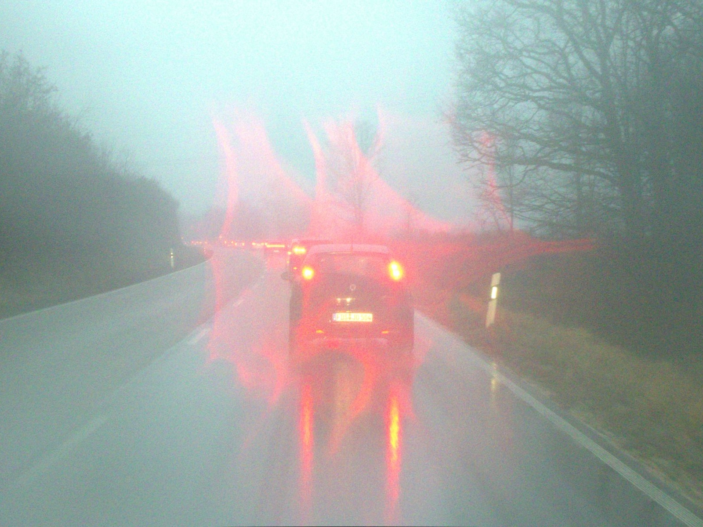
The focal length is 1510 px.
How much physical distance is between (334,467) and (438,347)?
1994 mm

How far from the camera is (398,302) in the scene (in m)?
19.0

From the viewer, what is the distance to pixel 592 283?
4724cm

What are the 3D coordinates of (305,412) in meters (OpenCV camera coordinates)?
(-0.58, 1.85, 18.89)

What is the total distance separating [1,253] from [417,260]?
29.1 metres

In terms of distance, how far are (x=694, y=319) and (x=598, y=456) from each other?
36.4 metres

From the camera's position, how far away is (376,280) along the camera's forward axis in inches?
746

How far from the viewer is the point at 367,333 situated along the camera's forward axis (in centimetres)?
1890

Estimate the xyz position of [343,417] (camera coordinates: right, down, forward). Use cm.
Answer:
(-10, 192, 1890)

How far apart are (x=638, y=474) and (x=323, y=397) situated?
910cm

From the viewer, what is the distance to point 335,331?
19.0 meters

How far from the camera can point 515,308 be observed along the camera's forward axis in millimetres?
24549

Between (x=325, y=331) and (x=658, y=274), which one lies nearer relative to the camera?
(x=325, y=331)

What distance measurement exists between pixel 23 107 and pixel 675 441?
43.2 m

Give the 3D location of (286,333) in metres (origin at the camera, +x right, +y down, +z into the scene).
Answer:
(-0.81, 0.87, 18.75)

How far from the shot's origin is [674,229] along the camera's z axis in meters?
45.2

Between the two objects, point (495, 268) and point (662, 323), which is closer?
point (495, 268)

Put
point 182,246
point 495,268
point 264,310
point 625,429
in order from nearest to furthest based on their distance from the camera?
point 625,429 < point 264,310 < point 495,268 < point 182,246

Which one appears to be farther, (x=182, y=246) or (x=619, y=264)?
(x=182, y=246)

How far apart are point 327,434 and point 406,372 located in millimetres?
1263

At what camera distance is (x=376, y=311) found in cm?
1891

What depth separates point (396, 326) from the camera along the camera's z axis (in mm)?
18963

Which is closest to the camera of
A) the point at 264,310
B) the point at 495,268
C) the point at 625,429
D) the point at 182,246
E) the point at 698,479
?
the point at 698,479
